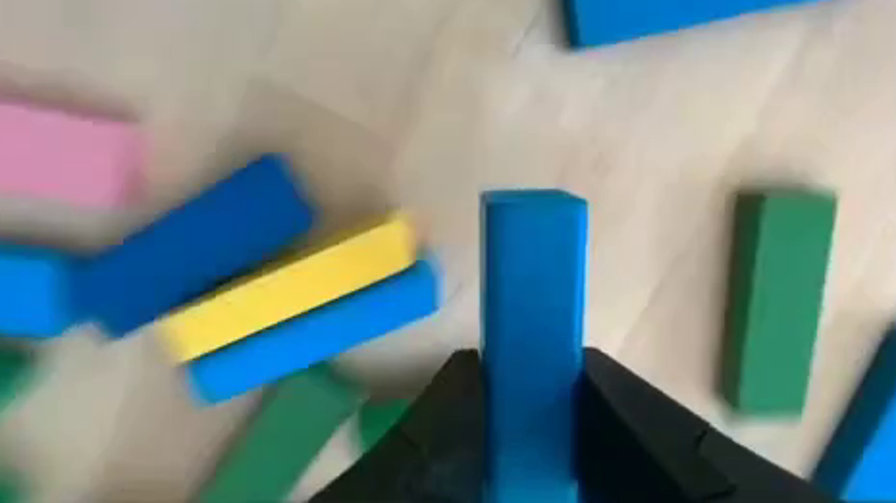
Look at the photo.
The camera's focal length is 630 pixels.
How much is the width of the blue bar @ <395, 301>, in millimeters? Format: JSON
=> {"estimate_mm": 14}
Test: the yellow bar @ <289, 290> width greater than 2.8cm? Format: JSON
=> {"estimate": false}
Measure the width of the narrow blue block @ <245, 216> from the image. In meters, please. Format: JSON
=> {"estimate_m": 0.024}
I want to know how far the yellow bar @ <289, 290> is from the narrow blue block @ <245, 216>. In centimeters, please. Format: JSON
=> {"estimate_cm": 2.5}
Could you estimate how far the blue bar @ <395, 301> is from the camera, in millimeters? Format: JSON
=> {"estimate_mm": 174}
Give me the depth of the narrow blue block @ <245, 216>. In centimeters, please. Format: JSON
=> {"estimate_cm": 17.6}
